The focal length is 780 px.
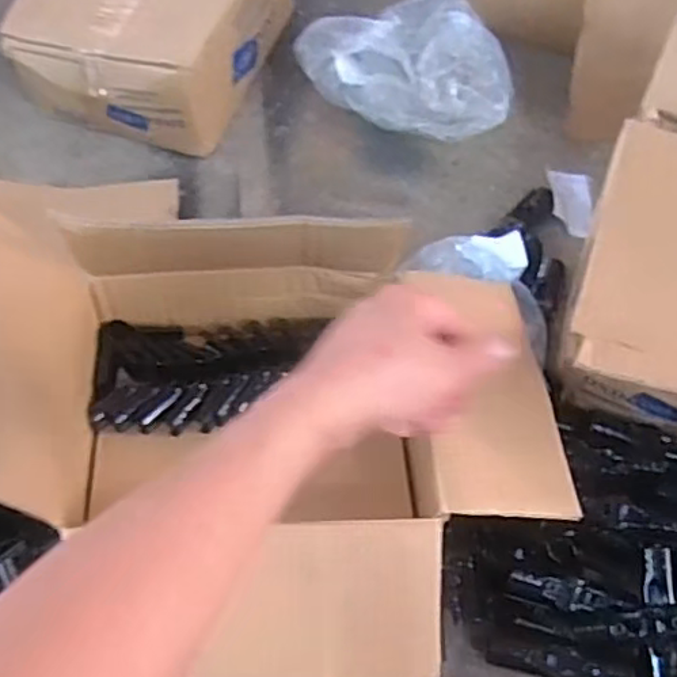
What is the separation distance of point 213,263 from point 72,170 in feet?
1.478

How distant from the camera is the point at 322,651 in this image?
0.610m

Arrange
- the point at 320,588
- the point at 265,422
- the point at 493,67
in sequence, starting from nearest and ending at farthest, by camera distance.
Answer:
the point at 265,422
the point at 320,588
the point at 493,67

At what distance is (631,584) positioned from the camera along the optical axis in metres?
0.732

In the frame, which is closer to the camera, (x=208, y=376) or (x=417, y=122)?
(x=208, y=376)

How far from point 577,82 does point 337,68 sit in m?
0.309

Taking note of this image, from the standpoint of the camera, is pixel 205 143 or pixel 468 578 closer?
pixel 468 578

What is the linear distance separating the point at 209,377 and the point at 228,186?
1.202 feet

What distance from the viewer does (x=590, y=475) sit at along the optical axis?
2.491 ft

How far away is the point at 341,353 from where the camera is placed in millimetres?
409

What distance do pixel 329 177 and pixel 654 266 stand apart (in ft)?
1.469

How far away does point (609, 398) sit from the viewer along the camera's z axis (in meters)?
0.780

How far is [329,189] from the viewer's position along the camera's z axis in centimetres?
107.0

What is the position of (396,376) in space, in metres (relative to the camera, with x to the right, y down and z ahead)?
(0.030, 0.020, 0.404)

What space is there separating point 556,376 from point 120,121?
65.9cm

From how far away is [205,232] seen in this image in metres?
0.701

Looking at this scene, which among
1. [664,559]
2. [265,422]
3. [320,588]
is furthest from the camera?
[664,559]

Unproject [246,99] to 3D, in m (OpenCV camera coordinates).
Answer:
(-0.132, -0.333, 1.143)

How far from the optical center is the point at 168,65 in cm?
100.5

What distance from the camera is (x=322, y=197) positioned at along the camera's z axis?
41.98 inches

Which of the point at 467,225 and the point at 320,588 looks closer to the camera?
the point at 320,588

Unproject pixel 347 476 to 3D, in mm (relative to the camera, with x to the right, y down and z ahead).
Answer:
(9, 136, 754)

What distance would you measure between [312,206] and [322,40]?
0.226 m
